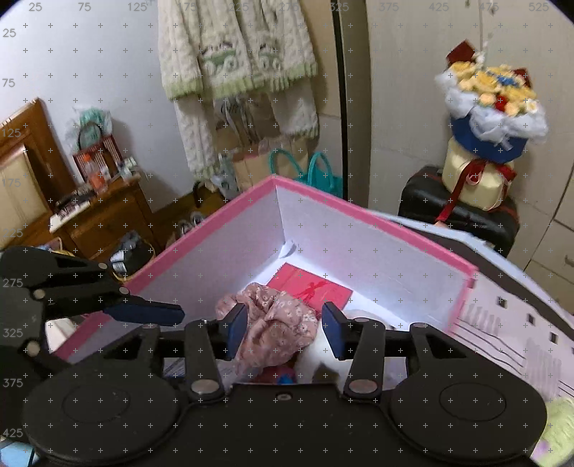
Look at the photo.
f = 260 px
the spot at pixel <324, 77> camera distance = 906 millimetres
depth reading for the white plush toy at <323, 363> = 174 millimetres
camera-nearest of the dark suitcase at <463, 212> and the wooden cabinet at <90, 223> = the dark suitcase
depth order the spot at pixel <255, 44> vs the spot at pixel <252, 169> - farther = the spot at pixel <252, 169>
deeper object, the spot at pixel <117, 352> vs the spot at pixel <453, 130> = the spot at pixel <453, 130>
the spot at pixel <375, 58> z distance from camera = 636 millimetres
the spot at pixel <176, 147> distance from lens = 1359 millimetres
